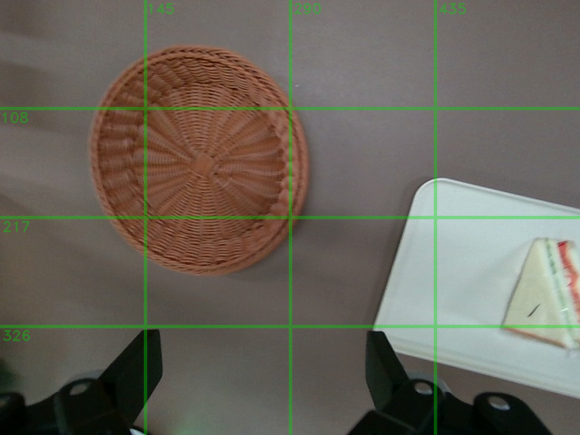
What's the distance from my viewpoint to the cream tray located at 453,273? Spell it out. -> Fifty centimetres
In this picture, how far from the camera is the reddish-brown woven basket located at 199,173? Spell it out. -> Forty-nine centimetres
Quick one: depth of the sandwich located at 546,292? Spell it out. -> Forty-nine centimetres
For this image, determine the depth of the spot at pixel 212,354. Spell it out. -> Fifty-seven centimetres
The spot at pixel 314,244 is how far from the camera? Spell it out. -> Fifty-one centimetres
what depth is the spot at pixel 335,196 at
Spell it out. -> Fifty centimetres
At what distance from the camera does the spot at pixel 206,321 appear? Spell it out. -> Fifty-six centimetres
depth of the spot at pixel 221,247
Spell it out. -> Fifty-one centimetres
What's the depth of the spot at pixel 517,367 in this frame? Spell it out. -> Fifty-two centimetres
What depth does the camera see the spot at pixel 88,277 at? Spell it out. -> Fifty-seven centimetres
